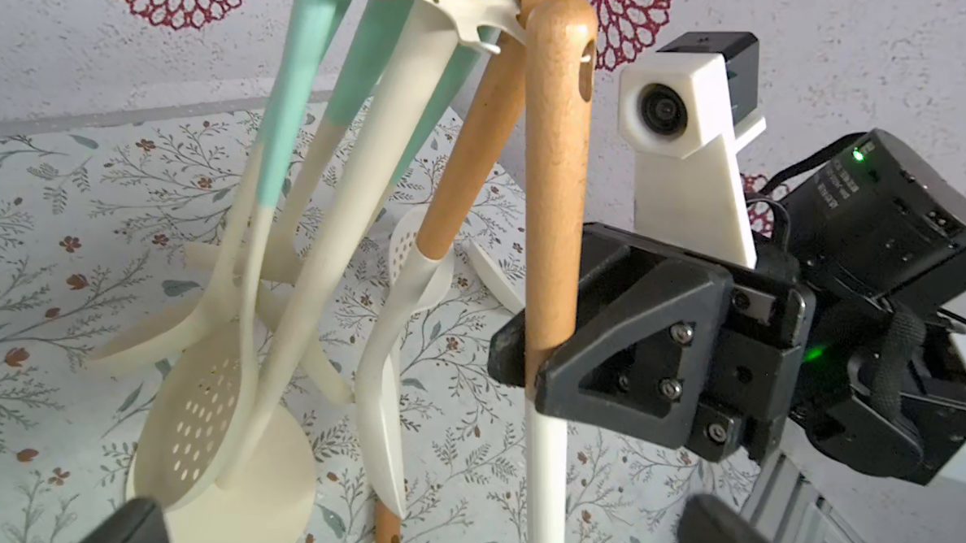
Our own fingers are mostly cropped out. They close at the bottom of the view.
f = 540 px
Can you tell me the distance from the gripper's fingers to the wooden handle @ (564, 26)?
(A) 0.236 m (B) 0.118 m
(B)
